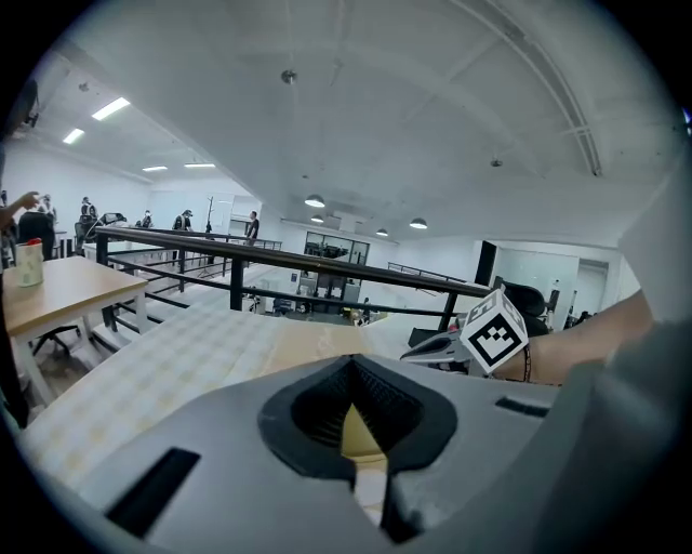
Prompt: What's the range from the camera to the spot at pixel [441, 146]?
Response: 234.5 centimeters

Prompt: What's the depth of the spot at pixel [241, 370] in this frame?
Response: 32.6 centimeters

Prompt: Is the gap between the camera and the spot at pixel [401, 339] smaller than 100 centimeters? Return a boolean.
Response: true

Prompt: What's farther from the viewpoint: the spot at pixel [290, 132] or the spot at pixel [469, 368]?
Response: the spot at pixel [290, 132]

